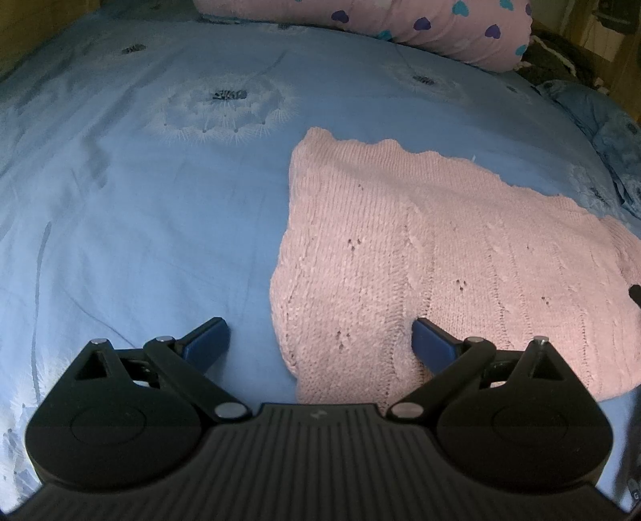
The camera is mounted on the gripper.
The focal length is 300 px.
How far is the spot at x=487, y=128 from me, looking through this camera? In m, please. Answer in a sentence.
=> The distance between the lens and the spot at x=487, y=128 is 0.385 metres.
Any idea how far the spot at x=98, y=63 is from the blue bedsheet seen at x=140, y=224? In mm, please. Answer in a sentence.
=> Measured in 3D, the distance from the spot at x=98, y=63 to the blue bedsheet seen at x=140, y=224 is 527 millimetres.
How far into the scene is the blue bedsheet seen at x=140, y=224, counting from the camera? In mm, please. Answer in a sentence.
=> Measured from the camera, the blue bedsheet seen at x=140, y=224 is 202 millimetres away.
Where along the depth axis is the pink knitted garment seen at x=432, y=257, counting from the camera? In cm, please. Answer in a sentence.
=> The pink knitted garment seen at x=432, y=257 sits 18.0 centimetres from the camera.
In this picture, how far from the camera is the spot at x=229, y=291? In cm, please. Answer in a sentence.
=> From where the picture was taken, the spot at x=229, y=291 is about 18.3 centimetres away.
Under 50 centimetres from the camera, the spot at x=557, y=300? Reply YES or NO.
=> YES.
